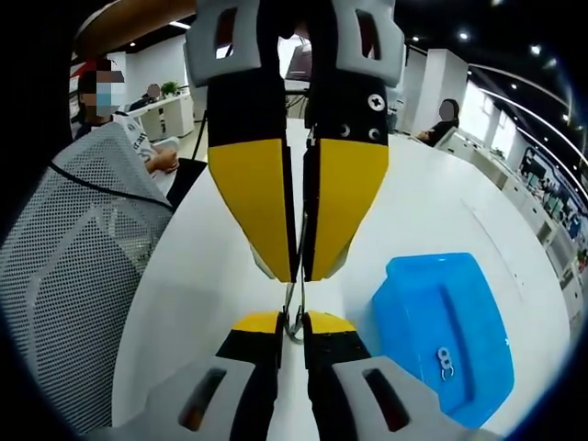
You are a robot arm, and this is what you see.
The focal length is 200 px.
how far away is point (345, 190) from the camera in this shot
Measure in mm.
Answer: 51
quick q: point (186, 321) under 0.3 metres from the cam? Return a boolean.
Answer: true
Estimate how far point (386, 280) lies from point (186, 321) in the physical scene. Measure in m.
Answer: 0.166
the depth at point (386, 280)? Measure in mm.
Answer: 134
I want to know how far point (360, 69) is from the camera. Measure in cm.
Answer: 4.1
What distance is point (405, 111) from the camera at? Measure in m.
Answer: 3.433
